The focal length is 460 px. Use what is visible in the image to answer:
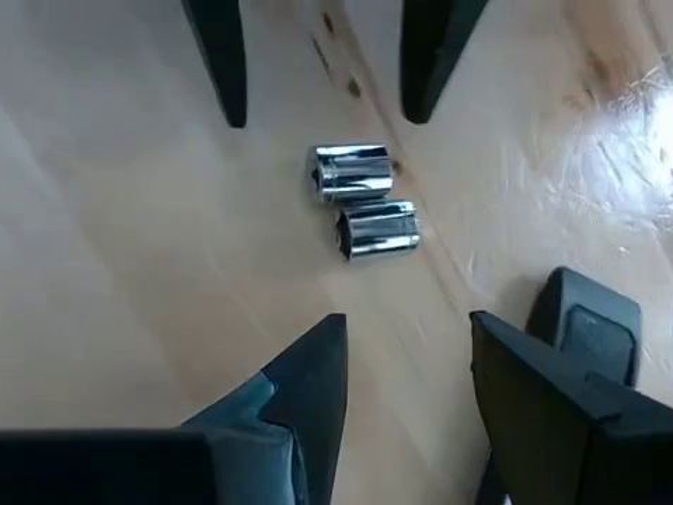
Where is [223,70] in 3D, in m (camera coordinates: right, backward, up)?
(-0.025, -0.104, 0.041)

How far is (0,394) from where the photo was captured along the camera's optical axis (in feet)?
0.364

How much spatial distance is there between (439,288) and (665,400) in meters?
0.113

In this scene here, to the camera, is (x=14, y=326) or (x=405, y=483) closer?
(x=14, y=326)

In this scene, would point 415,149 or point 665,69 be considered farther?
point 665,69

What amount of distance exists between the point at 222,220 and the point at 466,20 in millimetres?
83

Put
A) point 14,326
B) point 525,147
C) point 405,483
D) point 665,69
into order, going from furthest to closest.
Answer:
point 665,69
point 525,147
point 405,483
point 14,326

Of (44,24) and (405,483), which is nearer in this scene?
(44,24)

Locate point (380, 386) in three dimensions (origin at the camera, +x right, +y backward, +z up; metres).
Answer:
(0.014, -0.138, -0.041)

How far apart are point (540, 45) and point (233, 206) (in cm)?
12.8

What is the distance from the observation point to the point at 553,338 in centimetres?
14.2

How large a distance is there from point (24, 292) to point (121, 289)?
0.82 inches

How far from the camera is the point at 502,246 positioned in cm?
15.4

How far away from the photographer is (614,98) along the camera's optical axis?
0.173 metres

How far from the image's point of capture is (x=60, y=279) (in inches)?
4.56

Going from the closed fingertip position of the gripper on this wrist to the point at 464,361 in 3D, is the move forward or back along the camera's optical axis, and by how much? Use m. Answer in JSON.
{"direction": "forward", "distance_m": 0.039}

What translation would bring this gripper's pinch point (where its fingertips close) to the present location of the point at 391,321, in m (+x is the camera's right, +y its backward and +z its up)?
(-0.001, -0.032, -0.002)

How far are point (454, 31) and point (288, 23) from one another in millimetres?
51

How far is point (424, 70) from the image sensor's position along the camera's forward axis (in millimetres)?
122

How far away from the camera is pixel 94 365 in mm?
117

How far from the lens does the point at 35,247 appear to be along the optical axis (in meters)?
0.115

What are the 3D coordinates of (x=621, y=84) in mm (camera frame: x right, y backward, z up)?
(115, -175, 68)

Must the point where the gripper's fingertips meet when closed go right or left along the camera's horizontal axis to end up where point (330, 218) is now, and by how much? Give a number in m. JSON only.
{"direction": "left", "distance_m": 0.020}

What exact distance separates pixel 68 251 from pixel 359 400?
0.088 metres

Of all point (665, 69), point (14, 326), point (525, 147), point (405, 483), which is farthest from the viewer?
point (665, 69)

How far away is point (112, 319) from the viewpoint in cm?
11.8

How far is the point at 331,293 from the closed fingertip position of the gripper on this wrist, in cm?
3.4
